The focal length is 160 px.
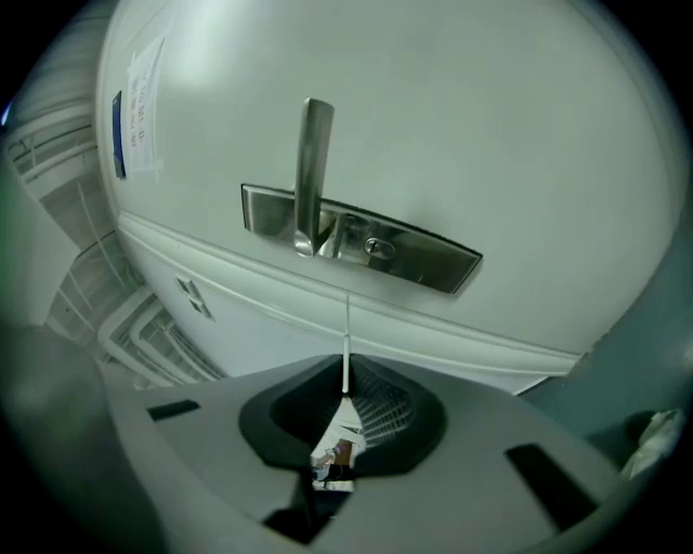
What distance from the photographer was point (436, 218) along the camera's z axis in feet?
0.55

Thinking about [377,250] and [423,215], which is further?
[377,250]

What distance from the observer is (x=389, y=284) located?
0.777 feet

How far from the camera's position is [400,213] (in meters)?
0.17

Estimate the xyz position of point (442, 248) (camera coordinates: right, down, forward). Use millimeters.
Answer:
(114, -32, 179)

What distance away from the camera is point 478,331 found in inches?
10.35

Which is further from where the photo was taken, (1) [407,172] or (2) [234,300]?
(2) [234,300]

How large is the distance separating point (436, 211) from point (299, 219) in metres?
0.15

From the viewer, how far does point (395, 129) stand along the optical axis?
124 millimetres

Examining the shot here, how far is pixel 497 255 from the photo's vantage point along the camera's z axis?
17.1cm

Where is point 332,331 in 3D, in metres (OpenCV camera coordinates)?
(-0.029, 0.110, 0.303)

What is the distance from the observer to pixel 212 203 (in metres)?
0.21

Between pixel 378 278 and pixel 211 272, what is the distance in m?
0.35

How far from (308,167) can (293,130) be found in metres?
0.09

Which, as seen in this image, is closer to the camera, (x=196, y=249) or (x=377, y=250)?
(x=377, y=250)

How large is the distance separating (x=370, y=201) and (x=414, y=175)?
0.178 ft

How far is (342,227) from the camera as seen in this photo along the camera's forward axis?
7.48 inches

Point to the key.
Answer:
(348, 330)

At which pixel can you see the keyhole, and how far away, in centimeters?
(374,247), 19.7 centimeters
